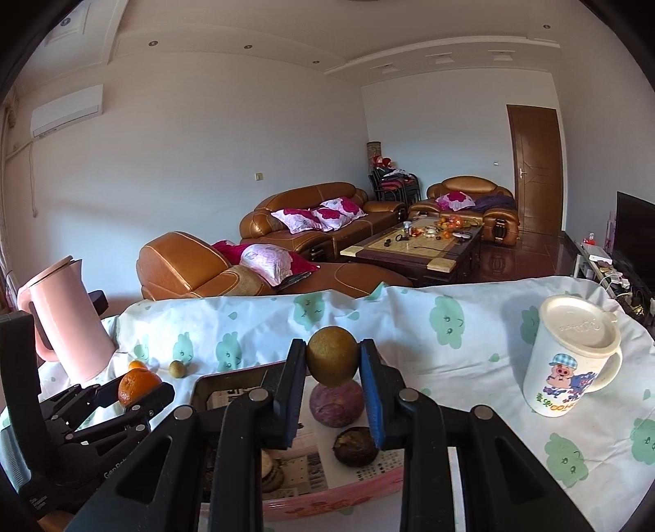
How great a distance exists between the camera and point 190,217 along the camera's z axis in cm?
218.9

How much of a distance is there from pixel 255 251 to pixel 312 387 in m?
1.250

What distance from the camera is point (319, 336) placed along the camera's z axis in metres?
0.117

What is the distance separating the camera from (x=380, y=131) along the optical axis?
3955 mm

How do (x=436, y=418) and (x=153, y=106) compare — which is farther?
(x=153, y=106)

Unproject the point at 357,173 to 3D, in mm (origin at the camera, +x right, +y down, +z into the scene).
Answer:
(460, -1857, 4024)

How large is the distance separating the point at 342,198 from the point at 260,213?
3.708 feet

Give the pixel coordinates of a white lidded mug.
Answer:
(573, 356)

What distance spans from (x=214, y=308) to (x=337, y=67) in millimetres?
4265

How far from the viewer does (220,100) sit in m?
2.070

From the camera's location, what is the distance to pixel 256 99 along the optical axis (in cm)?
238.6

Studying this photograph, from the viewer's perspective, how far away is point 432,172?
373.6cm

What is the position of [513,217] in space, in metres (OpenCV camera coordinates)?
(2.257, -0.802, 2.432)

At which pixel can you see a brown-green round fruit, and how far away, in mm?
(332,361), 110 mm

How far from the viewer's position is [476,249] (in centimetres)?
195.4

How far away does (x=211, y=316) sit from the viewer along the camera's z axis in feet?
1.112

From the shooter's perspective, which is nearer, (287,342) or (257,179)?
(287,342)

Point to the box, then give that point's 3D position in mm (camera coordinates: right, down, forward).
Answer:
(229, 374), at (-107, 98, 239)

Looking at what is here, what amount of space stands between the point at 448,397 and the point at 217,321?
0.311 m

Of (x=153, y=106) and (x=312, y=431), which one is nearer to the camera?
(x=312, y=431)
